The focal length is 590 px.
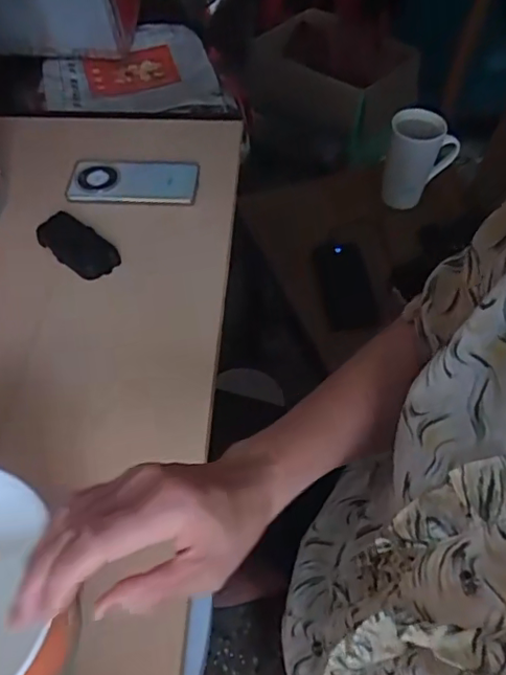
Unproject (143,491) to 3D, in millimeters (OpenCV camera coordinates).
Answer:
(-58, 81, 307)

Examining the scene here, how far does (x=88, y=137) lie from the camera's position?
833 millimetres

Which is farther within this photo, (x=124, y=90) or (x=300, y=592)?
(x=124, y=90)

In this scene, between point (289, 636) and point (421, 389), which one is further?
point (289, 636)

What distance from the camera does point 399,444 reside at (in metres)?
0.368

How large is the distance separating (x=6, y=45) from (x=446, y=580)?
137.4cm

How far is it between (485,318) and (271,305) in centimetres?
90.8

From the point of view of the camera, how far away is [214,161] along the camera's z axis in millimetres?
825

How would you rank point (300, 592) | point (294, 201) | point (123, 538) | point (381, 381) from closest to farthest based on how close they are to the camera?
point (123, 538) → point (381, 381) → point (300, 592) → point (294, 201)

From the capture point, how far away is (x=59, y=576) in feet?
0.927

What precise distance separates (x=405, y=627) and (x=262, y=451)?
0.463ft

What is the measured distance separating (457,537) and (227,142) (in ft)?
2.256

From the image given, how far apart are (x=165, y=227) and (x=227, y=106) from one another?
674 mm

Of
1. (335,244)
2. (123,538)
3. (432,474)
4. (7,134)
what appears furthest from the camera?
(335,244)

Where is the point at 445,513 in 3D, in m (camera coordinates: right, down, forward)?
(0.101, 0.092, 0.307)

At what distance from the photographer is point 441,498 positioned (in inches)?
12.43

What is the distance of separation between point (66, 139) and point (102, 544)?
0.679 m

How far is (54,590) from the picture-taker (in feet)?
0.925

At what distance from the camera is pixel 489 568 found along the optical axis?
0.271m

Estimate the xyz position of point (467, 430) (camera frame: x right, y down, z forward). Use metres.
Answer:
(0.114, 0.050, 0.313)

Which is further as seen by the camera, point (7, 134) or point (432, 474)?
point (7, 134)

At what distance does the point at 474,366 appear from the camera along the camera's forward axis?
0.323 meters

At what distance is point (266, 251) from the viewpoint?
115.5 centimetres
